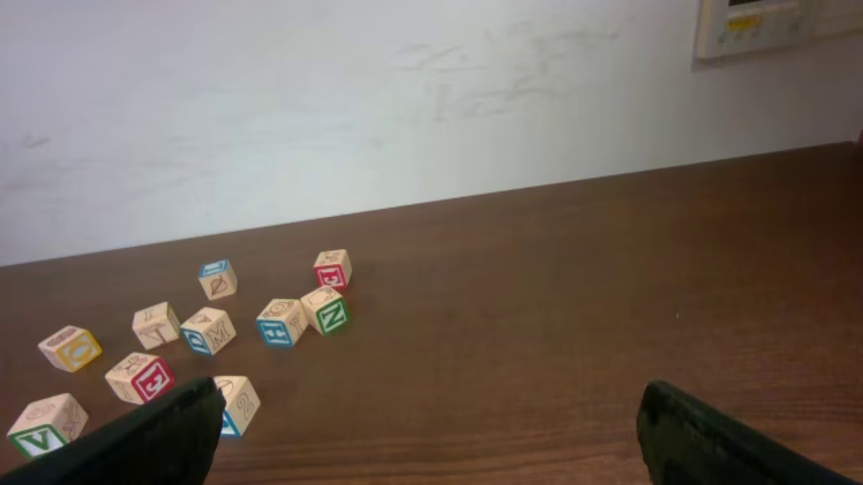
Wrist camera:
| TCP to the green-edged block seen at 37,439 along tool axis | 16 centimetres. |
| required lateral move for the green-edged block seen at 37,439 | Left. |
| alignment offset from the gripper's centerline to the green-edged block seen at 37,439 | Left: 29 centimetres and down: 20 centimetres. |
